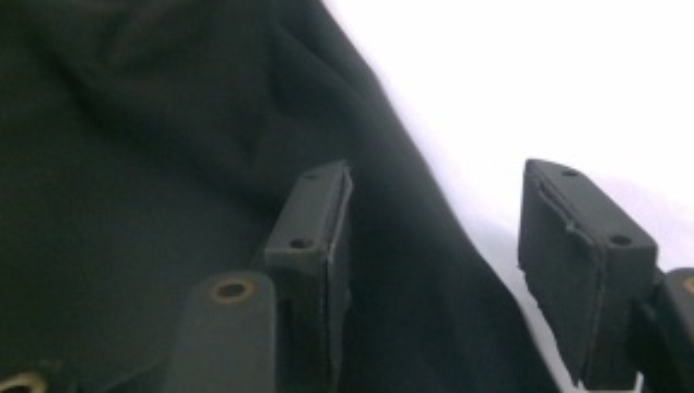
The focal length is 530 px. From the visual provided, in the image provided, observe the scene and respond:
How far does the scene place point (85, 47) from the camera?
6.94 inches

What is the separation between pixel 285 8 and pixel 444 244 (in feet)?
0.333

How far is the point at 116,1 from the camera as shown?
182 mm

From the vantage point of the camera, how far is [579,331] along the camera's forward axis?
7.6 cm

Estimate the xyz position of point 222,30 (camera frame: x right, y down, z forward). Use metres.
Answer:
(-0.041, -0.056, 0.176)

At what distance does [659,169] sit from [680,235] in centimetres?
1.7

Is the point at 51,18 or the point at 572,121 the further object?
the point at 51,18

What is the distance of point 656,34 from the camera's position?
0.143 m

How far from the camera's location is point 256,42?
17.4 cm

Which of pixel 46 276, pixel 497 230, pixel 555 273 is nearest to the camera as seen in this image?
pixel 555 273

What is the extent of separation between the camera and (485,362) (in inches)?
4.15

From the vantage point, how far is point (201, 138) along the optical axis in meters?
0.164

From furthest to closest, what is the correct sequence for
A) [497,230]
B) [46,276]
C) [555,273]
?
[46,276] > [497,230] > [555,273]

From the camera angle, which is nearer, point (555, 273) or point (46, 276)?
point (555, 273)

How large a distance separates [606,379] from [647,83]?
0.097 meters

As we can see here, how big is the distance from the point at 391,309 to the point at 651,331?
6.7 centimetres

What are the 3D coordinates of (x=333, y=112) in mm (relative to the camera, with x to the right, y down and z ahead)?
(-4, -26, 160)

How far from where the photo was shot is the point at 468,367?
0.107m

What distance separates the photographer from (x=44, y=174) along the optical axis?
16.9 centimetres

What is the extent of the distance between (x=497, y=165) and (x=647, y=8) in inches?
2.71

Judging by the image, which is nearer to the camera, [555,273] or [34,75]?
[555,273]

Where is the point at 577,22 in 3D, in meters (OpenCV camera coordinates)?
(0.069, -0.052, 0.150)

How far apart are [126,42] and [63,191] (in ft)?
0.170
